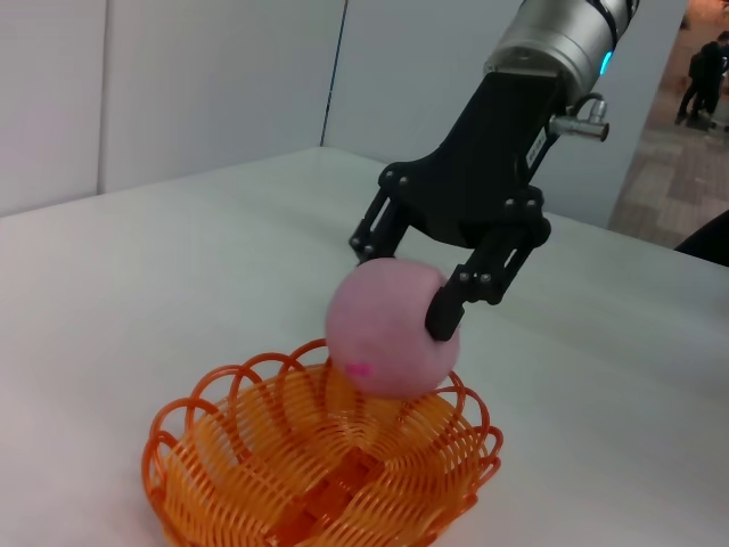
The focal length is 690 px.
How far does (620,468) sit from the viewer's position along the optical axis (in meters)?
0.385

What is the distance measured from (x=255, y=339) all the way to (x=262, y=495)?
0.149 m

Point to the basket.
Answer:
[319,473]

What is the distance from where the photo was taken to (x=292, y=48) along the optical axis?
0.757 metres

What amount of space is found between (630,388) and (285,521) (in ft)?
0.922

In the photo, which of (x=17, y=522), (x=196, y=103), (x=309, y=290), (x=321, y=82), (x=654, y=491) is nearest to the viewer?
(x=17, y=522)

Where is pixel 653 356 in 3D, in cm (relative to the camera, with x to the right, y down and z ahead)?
(22.0, 5.9, 52.0)

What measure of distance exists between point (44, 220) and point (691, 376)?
0.491 meters

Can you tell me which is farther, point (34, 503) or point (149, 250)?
point (149, 250)

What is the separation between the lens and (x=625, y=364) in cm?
50.0

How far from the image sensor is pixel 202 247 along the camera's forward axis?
1.774ft

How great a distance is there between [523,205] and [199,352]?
0.733ft

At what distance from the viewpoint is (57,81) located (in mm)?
512

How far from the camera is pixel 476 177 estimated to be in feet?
0.909

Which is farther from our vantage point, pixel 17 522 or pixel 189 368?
pixel 189 368

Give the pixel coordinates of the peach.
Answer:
[390, 327]

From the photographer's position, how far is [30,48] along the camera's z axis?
1.582 ft

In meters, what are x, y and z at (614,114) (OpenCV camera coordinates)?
(0.283, -0.178, 0.769)

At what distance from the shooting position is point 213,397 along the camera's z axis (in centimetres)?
36.9
